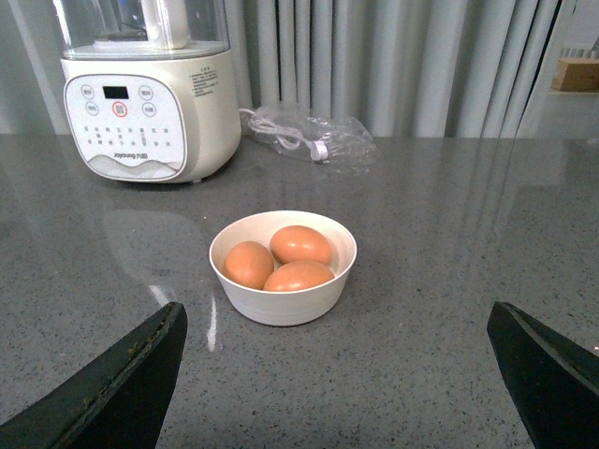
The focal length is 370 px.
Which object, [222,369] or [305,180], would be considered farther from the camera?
[305,180]

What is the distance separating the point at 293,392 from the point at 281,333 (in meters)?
0.051

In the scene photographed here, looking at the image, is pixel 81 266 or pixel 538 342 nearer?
pixel 538 342

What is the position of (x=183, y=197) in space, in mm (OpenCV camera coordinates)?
(-152, -41, 488)

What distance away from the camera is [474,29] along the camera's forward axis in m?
0.622

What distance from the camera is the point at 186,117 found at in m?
0.445

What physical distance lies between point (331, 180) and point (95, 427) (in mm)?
489

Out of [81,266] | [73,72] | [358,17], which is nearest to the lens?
[81,266]

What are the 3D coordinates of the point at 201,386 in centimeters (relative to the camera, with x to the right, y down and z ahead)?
(-6.4, 10.3, 24.2)

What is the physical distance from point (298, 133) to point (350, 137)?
9.6cm

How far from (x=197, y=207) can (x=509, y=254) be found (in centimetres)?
35.3

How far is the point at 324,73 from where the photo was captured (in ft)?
2.157

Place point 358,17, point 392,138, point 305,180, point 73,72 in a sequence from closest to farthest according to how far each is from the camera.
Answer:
point 73,72
point 305,180
point 358,17
point 392,138

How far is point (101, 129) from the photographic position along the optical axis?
1.483 ft

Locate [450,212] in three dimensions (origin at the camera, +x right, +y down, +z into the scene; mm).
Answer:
(181, -20, 448)

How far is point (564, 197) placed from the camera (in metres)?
0.482

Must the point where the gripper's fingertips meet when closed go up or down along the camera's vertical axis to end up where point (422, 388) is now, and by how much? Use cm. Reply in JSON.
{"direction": "down", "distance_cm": 8.1}

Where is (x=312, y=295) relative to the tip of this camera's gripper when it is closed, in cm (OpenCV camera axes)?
(0.0, 2.4, 16.2)

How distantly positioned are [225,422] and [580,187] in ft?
1.801

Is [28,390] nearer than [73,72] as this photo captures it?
Yes

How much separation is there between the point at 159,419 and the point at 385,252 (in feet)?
1.022

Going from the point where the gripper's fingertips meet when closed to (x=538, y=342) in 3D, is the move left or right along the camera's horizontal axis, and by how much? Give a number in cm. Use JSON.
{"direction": "right", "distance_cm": 4.4}

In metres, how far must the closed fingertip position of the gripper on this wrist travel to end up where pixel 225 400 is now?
0.167

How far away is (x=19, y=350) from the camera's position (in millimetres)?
268

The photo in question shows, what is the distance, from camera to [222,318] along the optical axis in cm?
29.5

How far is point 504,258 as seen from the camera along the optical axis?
1.194 ft

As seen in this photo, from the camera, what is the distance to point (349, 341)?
0.897 feet
